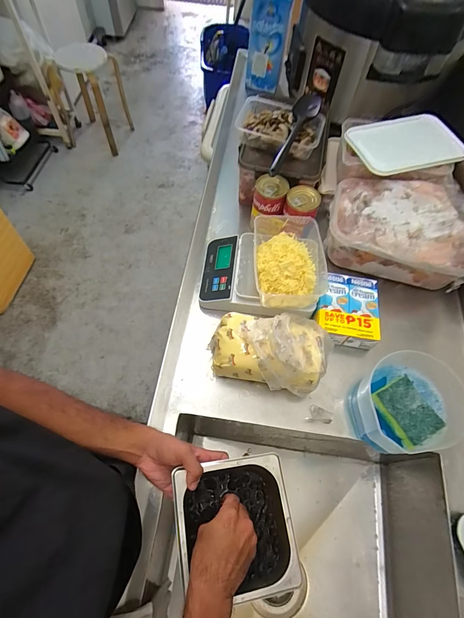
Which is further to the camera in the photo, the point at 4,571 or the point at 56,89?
the point at 56,89

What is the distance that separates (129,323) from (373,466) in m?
1.198

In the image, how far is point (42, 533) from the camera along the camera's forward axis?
0.851 ft

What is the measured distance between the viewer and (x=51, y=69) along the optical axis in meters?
1.624

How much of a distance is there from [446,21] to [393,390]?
620mm

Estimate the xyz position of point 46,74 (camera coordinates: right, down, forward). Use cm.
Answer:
(-88.1, -108.3, 164.4)

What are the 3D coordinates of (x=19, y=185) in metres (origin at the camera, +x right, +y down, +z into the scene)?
(-1.095, -0.611, 1.704)

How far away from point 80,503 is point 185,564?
6.47 inches

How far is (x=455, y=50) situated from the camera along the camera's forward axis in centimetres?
71.7

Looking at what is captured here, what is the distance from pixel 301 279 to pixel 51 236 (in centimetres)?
155.8

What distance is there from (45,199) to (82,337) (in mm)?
822

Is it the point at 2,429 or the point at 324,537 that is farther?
the point at 324,537

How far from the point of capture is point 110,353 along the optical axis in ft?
4.661

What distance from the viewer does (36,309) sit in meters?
1.480

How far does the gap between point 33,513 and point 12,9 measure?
1.907m

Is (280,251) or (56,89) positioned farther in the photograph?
(56,89)

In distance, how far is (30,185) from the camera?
174.8 centimetres

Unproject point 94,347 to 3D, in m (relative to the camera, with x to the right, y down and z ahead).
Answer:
(-0.635, 0.189, 1.424)

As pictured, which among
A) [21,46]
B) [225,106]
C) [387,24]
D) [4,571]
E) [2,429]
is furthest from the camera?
[21,46]

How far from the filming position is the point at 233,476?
455 millimetres

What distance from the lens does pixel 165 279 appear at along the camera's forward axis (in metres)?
1.599

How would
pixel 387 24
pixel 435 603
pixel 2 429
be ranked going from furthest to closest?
pixel 387 24, pixel 435 603, pixel 2 429

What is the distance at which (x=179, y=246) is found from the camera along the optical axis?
5.602 feet
